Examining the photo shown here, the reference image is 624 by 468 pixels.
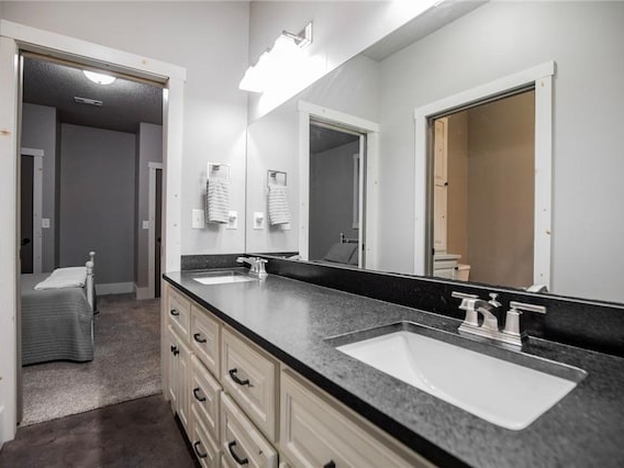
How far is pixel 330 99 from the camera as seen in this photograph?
1.58 meters

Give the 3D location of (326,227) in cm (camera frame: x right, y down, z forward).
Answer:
(7, -3, 161)

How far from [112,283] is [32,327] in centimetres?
272

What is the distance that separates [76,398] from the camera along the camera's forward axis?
6.61ft

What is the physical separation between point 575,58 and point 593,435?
79 cm

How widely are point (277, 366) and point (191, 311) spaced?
78 cm

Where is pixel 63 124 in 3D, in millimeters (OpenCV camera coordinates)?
(-3637, -1599, 4708)

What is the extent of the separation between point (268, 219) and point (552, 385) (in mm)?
1745

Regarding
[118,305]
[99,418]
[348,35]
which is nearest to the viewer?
[348,35]

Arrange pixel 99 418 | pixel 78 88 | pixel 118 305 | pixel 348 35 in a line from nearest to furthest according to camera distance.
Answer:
1. pixel 348 35
2. pixel 99 418
3. pixel 78 88
4. pixel 118 305

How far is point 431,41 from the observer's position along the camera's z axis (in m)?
1.11

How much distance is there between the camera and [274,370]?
776mm

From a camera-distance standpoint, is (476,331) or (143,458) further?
(143,458)

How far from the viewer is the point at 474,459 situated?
369 millimetres

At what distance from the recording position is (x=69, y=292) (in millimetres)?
2581

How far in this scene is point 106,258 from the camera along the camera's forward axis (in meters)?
4.98

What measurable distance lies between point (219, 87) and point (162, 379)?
1998 millimetres

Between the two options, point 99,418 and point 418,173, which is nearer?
point 418,173

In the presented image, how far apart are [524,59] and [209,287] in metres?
1.42

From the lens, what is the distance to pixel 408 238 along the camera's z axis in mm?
1191

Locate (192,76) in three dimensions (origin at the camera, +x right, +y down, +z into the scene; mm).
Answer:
(-778, -1030, 2104)

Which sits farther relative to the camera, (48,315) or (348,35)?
(48,315)

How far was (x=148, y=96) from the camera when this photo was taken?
369 centimetres
